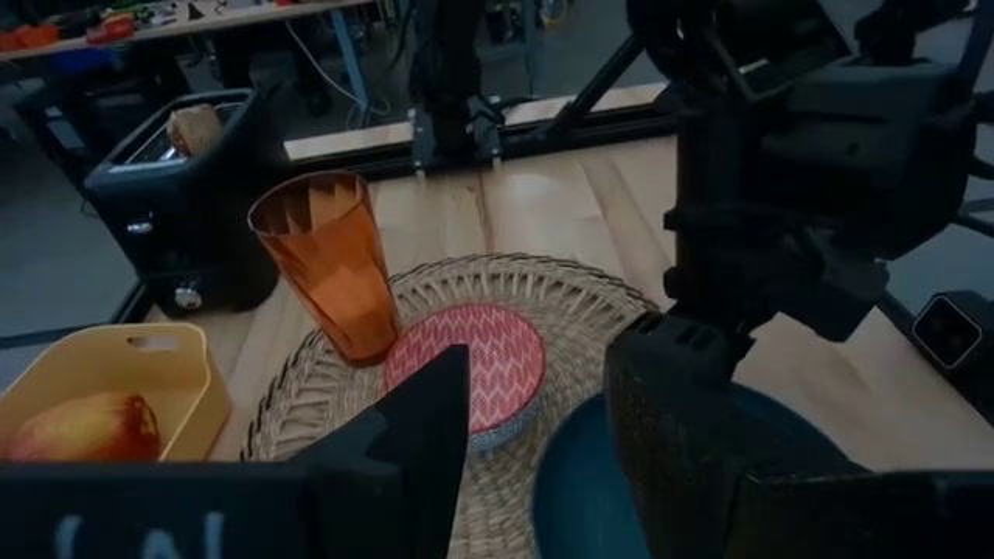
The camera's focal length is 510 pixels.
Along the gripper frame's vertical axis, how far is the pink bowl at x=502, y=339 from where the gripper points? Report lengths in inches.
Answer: down: 4.5 inches
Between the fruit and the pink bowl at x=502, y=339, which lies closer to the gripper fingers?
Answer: the pink bowl
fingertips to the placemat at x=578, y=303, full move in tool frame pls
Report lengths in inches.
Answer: right: 2.5 inches; down: 5.0 inches; forward: 13.9 inches
